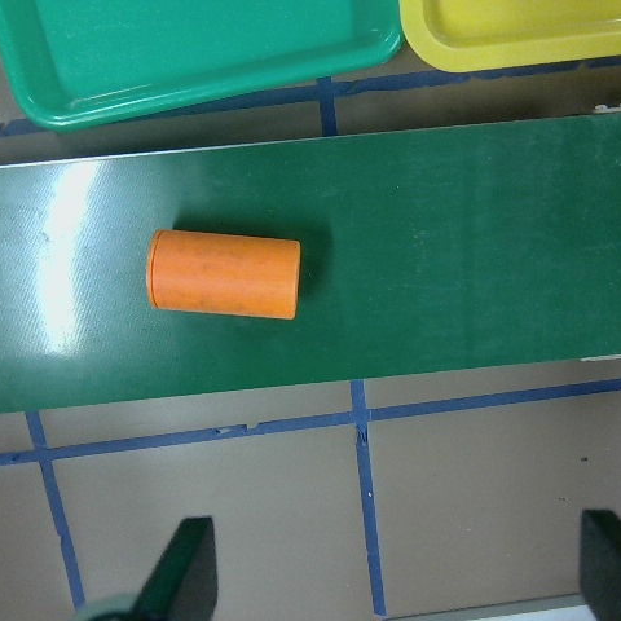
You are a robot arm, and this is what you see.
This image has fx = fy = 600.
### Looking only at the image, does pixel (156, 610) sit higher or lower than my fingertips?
lower

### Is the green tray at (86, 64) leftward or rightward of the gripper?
left

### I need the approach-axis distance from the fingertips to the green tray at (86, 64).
roughly 25.3 cm

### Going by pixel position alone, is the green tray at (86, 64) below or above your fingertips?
above

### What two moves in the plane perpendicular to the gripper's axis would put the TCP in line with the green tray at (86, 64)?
left 18.4 cm / up 19.2 cm

